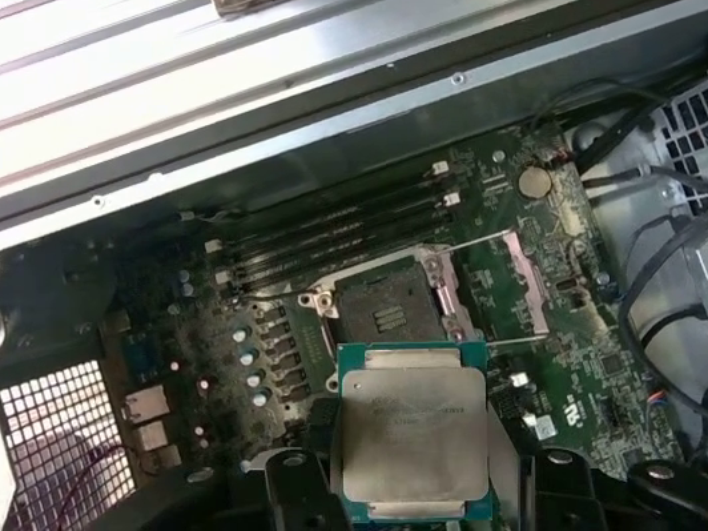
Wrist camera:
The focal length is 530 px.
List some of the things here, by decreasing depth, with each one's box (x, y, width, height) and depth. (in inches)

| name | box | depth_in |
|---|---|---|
| black cable | [582, 168, 61, 21] | 13.7 |
| green motherboard | [109, 126, 570, 352] | 13.1 |
| black cable | [528, 77, 139, 55] | 12.6 |
| black cable | [53, 443, 105, 88] | 9.5 |

